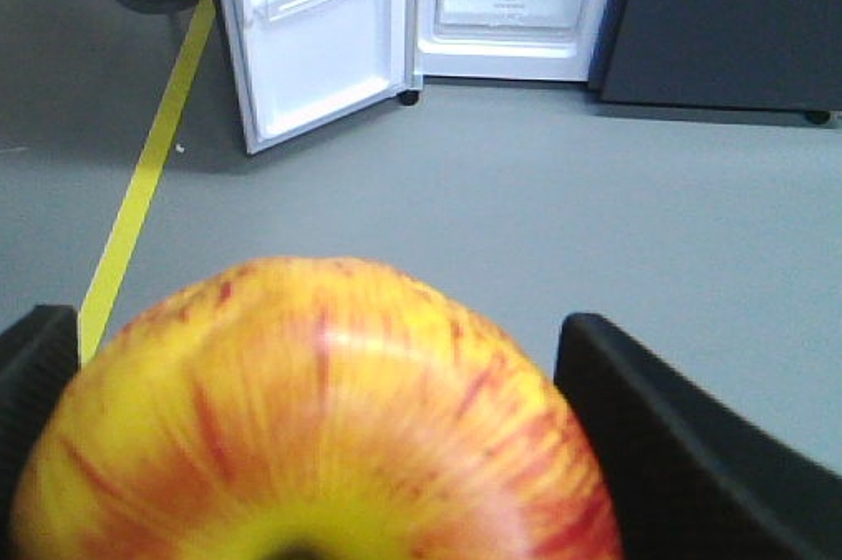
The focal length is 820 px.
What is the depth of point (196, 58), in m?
1.874
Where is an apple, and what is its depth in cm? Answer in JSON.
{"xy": [304, 423], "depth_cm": 8.3}
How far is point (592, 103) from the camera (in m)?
1.686
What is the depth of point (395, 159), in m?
1.617
